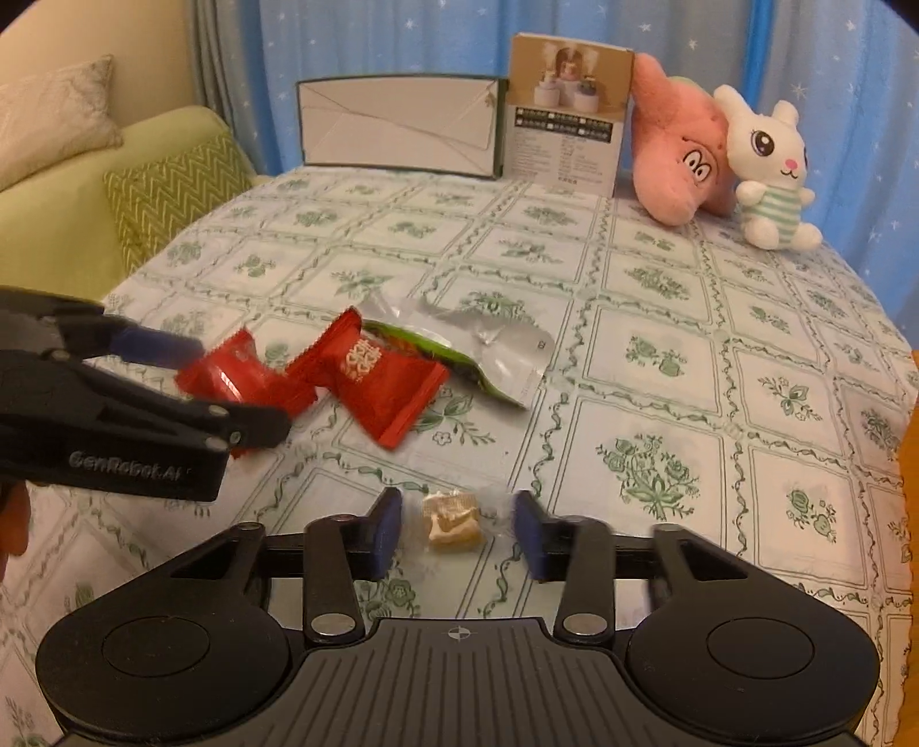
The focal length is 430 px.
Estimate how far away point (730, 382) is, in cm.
22.2
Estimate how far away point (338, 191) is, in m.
0.418
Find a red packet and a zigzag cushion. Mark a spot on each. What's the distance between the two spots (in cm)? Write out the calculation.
Red packet: at (384, 387), depth ≈ 18.8 cm
Zigzag cushion: at (158, 198), depth ≈ 80.8 cm
Difference across the image ≈ 87.8 cm
Depth difference = 80.8 − 18.8 = 62.0 cm
Distance = √(difference across the image² + depth difference²) = √(87.8² + 62.0²) = 107.5 cm
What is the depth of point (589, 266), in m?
0.305
